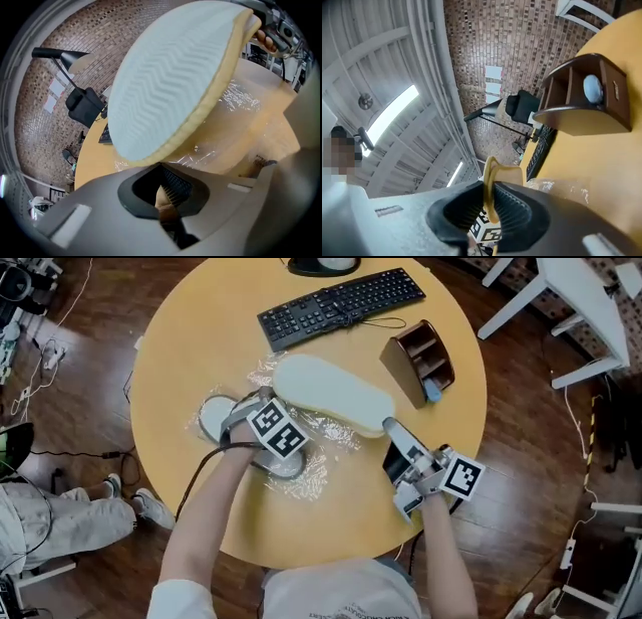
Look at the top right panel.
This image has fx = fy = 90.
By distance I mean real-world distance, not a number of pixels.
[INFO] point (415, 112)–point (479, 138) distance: 2.1 m
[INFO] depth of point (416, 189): 2.3 m
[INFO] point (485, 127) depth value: 2.7 m
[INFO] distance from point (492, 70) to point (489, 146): 2.5 m
